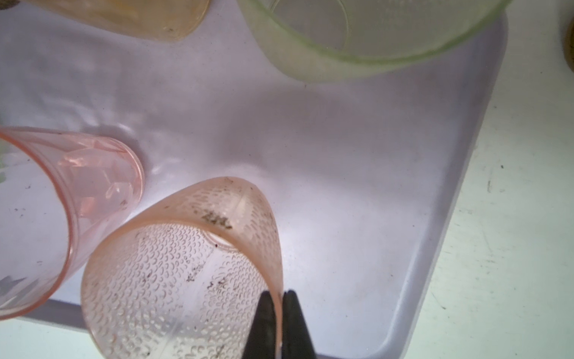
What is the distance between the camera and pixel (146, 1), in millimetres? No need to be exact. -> 87 millimeters.
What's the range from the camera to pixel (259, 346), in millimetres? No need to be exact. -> 71 millimeters.
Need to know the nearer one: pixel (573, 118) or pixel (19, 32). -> Pixel (19, 32).
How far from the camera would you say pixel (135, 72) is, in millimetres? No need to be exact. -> 154 millimeters.
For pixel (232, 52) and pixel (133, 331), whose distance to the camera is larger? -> Pixel (232, 52).
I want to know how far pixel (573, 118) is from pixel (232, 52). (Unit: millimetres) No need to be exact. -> 240 millimeters.
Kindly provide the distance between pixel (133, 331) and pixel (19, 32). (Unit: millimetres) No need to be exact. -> 179 millimeters.
